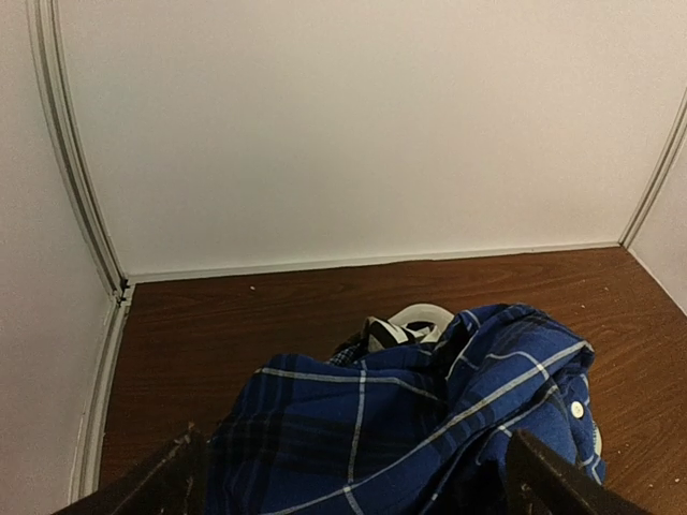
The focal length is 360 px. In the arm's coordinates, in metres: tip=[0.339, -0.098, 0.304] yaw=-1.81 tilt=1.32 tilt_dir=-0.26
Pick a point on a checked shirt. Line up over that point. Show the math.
Checked shirt: pixel (370, 418)
Going straight down, the gripper lands: below the picture
Error right in the picture ≈ 0.017 m
Error up in the picture ≈ 0.064 m
Picture right, in the arm's axes = (cos(yaw), sin(yaw)) = (cos(-1.81), sin(-1.81)) = (-0.237, -0.972)
Picture up, in the arm's axes = (-sin(yaw), cos(yaw)) = (0.972, -0.237)
Move = error right · picture right + error up · picture up = 0.017 · (-0.237, -0.972) + 0.064 · (0.972, -0.237) = (0.058, -0.032) m
Target = tip + move = (0.339, -0.098) + (0.058, -0.032) = (0.397, -0.130) m
Length of the move = √(0.058² + (-0.032)²) = 0.066 m
Lined up before moving (within 0.02 m)? 0.066 ≥ 0.02, so no
